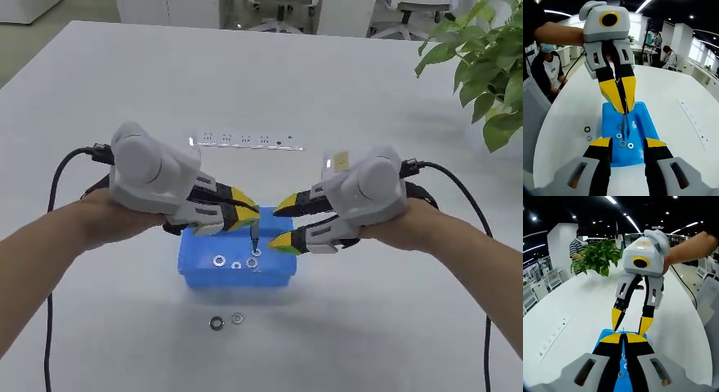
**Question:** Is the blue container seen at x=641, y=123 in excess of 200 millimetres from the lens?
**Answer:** Yes

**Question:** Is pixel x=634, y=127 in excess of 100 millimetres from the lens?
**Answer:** Yes

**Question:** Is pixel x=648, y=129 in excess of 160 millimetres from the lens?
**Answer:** Yes

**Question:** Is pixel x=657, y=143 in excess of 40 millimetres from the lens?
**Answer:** Yes

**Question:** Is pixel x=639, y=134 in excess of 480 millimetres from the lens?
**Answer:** No

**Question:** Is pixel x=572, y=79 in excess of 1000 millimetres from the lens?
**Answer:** No

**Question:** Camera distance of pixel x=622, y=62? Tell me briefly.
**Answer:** Estimated at 123 millimetres.

